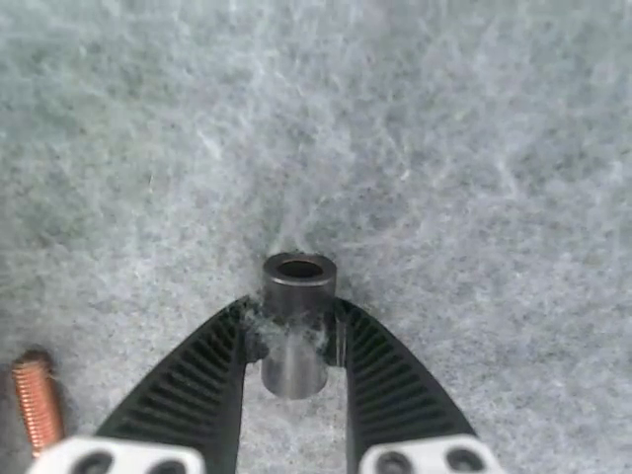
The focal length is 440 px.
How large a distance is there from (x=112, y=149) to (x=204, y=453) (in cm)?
7.3

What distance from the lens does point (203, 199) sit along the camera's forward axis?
0.366 feet

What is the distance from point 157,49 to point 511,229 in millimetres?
93

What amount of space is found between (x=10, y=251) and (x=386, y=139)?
0.103 metres

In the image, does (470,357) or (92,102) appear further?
(470,357)

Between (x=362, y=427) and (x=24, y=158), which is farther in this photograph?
(x=24, y=158)

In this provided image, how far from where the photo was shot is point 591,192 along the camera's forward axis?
10.7 cm

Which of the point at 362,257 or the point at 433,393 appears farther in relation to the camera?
the point at 362,257

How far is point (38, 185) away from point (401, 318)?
0.099m

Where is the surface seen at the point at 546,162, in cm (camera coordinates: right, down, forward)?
(5.2, -1.8, 10.5)

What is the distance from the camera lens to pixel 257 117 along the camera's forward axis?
0.339 feet

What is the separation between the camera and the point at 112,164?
0.359 ft

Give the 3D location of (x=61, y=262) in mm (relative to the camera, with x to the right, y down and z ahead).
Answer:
(-71, 7, 119)

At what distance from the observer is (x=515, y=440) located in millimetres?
134

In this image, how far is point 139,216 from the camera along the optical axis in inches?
4.49

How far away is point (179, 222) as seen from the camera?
114 mm

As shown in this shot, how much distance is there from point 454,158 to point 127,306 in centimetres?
9.5

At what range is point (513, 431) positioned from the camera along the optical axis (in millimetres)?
133

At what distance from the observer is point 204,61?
9.9cm

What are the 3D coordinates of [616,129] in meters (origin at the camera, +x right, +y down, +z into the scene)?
(0.067, -0.025, 0.102)
